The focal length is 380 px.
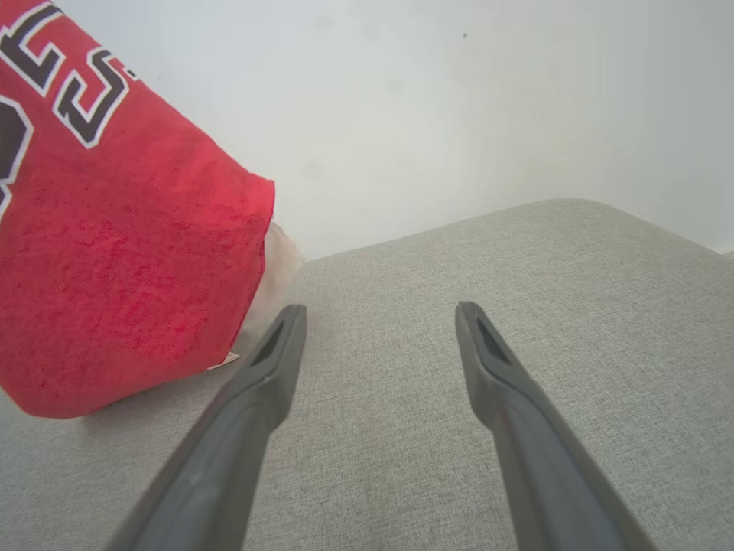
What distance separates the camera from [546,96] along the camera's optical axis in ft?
1.760

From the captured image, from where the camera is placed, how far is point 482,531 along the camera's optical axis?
14.6 centimetres

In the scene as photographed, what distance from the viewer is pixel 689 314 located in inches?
8.78

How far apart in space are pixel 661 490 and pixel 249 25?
1.981ft

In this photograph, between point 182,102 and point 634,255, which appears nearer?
point 634,255

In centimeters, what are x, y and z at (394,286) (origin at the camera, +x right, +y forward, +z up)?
(2.6, 33.5, -1.0)

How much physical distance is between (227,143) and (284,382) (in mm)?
533

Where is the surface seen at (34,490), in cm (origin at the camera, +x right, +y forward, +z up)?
(-20.9, 22.7, -13.5)

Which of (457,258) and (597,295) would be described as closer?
(597,295)

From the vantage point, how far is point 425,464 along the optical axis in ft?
0.590

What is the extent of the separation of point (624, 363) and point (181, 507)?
0.232 m

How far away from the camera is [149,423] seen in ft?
0.836

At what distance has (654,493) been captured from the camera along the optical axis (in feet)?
0.456

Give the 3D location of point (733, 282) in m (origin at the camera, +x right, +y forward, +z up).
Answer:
(0.265, 0.240, -0.004)

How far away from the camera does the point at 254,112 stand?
0.532m

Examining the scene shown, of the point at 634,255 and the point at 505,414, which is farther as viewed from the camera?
the point at 634,255

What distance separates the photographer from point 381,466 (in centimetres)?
18.6

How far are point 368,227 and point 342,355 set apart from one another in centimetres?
36.1

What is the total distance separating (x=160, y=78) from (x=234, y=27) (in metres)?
0.116

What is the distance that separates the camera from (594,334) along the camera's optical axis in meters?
0.227

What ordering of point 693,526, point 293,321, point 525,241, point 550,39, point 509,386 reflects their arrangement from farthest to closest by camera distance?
point 550,39
point 525,241
point 693,526
point 293,321
point 509,386

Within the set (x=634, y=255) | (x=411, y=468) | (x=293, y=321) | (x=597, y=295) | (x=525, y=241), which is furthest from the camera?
(x=525, y=241)

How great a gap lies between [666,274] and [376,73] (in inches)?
16.92
